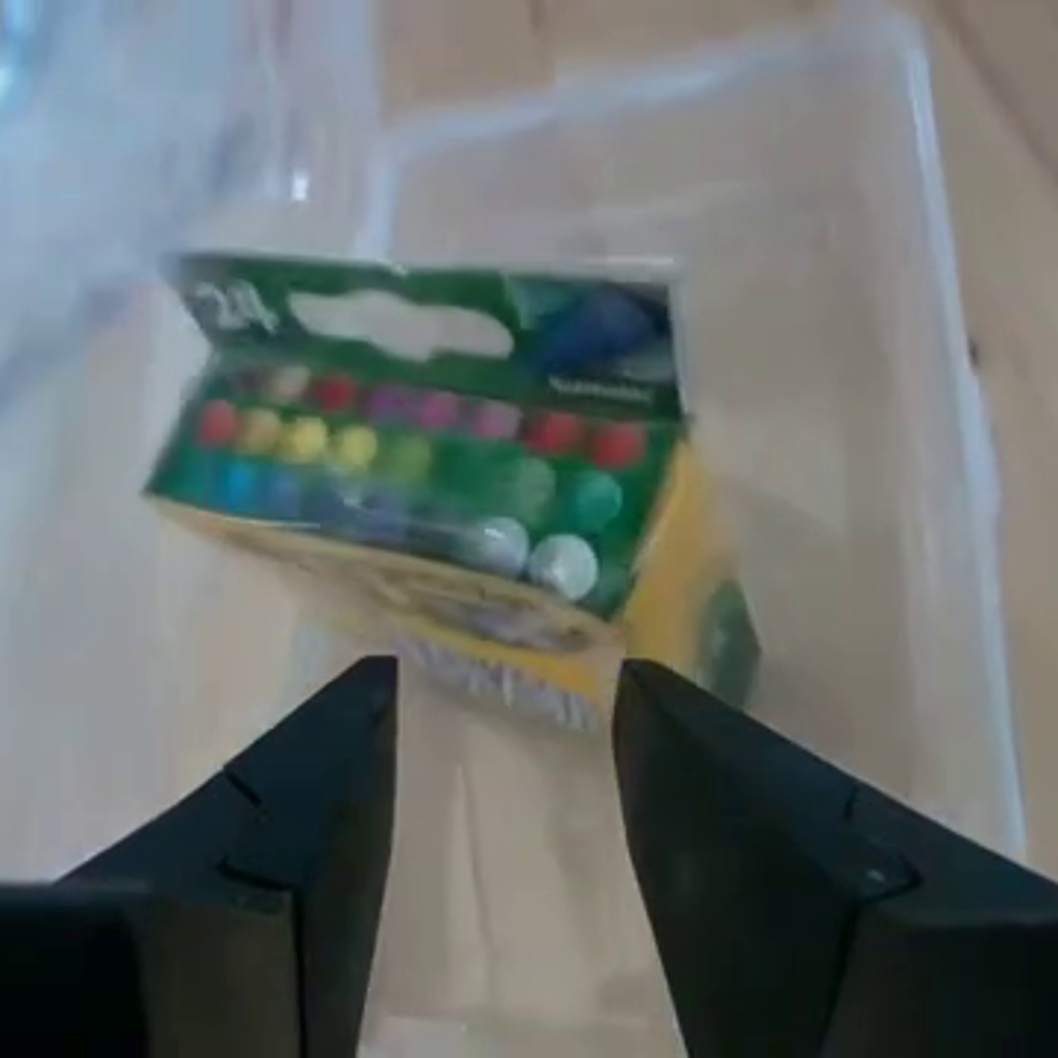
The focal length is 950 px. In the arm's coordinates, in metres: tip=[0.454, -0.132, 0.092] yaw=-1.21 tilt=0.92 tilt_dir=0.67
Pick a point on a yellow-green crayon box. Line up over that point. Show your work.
Yellow-green crayon box: pixel (451, 545)
Going straight down, the gripper lands at: (658, 851)
Gap right in the picture: about -0.003 m
Gap up in the picture: about 0.016 m
Picture right, in the arm's axes = (cos(yaw), sin(yaw)) = (cos(-1.21), sin(-1.21)) = (0.353, -0.936)
Picture up, in the arm's axes = (-sin(yaw), cos(yaw)) = (0.936, 0.353)
Move = gap right * picture right + gap up * picture up = -0.003 * (0.353, -0.936) + 0.016 * (0.936, 0.353) = (0.014, 0.008) m
Target = tip + move = (0.454, -0.132) + (0.014, 0.008) = (0.468, -0.124) m
Length of the move = sqrt(0.014^2 + 0.008^2) = 0.016 m
Lined up to begin with (within 0.02 m)? 0.016 < 0.02, so yes
